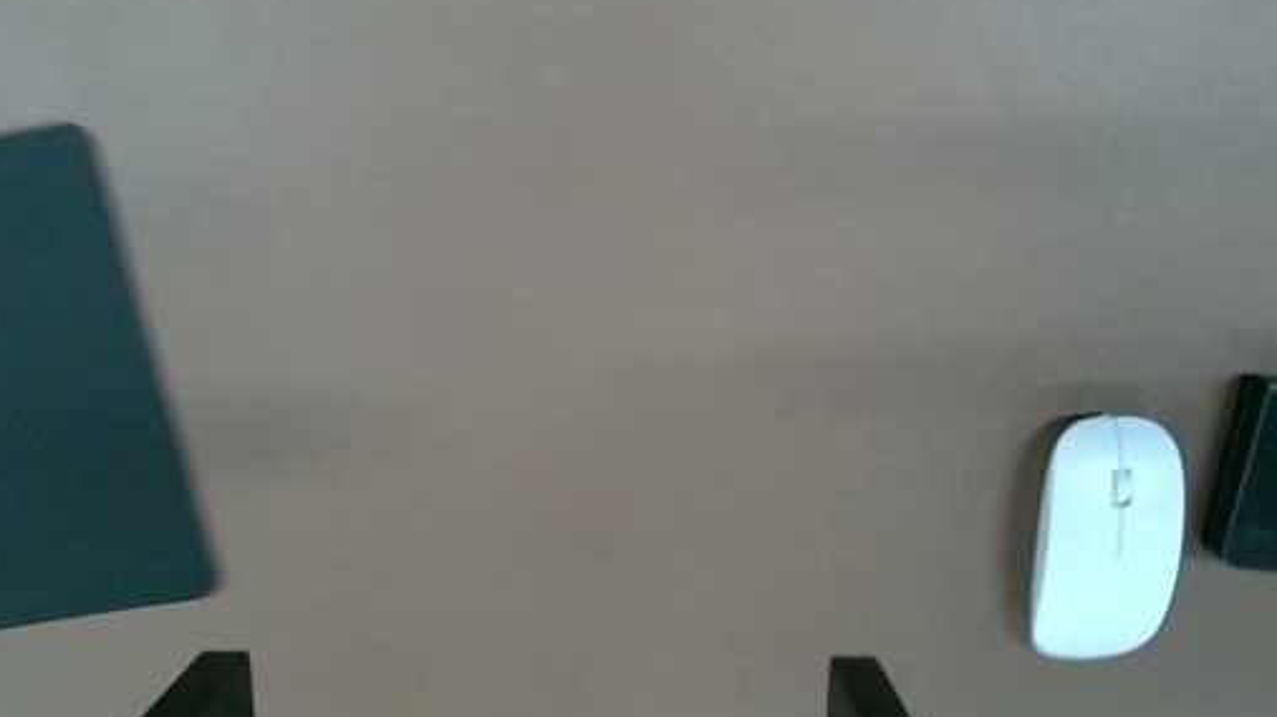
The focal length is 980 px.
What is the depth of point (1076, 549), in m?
0.41
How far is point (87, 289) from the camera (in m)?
0.40
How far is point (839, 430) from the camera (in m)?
0.42
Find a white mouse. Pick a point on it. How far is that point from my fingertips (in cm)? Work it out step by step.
Where the fingertips would meet: at (539, 709), depth ≈ 16.4 cm
White mouse: at (1111, 493), depth ≈ 40.0 cm
Forward = object depth - fingertip depth = 40.0 - 16.4 = 23.6 cm
Right of the fingertips ≈ 22.0 cm
Down from the fingertips ≈ 0.1 cm
Distance = sqrt(forward^2 + right^2 + down^2) = sqrt(23.6^2 + 22.0^2 + 0.1^2) = 32.3 cm
